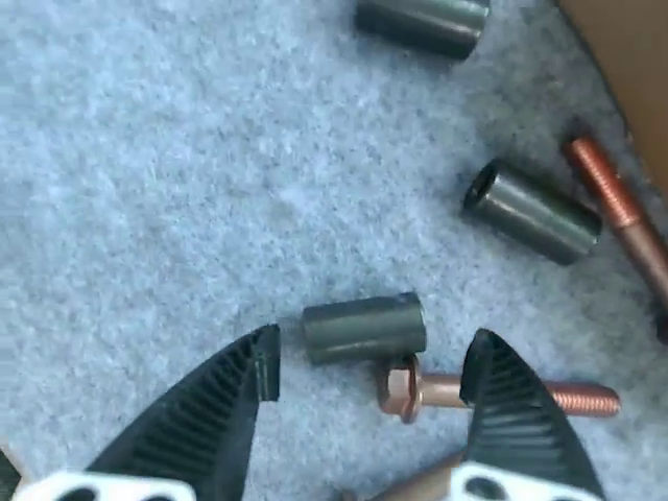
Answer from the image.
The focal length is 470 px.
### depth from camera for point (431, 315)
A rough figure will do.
I'd estimate 14 cm.

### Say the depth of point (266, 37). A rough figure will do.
The camera is 14 cm from point (266, 37).

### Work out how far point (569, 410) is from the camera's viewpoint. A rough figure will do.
Estimated at 14 cm.

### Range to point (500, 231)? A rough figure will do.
Estimated at 13 cm.

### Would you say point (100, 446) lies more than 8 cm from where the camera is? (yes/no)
Yes

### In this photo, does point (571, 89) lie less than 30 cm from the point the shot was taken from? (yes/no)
Yes

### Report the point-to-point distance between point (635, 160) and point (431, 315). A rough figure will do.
Just about 8 cm.

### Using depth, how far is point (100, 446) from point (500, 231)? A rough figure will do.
About 14 cm.

